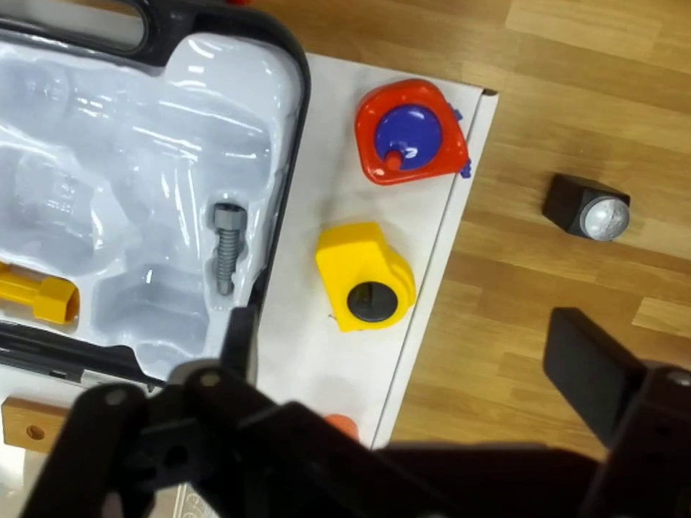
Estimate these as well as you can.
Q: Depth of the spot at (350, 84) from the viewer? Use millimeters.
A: 306 millimeters
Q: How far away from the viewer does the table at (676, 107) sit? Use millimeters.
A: 422 millimeters
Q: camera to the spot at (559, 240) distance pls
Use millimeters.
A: 462 millimeters
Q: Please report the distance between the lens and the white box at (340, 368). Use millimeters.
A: 378 millimeters
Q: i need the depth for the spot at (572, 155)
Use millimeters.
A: 435 millimeters
